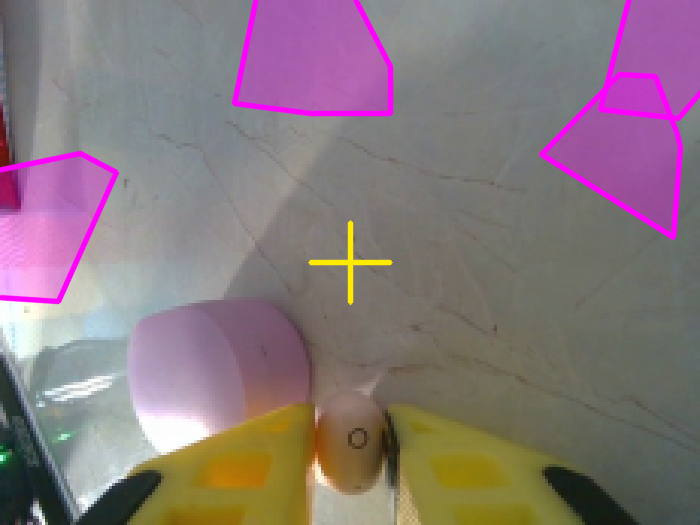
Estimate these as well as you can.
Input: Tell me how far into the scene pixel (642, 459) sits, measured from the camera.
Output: 6.7 cm
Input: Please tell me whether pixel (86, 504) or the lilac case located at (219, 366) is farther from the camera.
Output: pixel (86, 504)
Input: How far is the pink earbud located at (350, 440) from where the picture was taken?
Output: 8.4 cm
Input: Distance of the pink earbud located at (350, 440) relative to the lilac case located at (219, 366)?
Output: 3.4 cm
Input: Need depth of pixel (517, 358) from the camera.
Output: 7.8 cm
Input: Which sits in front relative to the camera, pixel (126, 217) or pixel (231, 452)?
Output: pixel (231, 452)
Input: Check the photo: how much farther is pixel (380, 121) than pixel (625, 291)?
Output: 2.6 cm
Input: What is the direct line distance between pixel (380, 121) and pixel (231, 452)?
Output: 7.1 cm
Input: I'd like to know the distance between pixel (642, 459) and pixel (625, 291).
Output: 2.7 cm
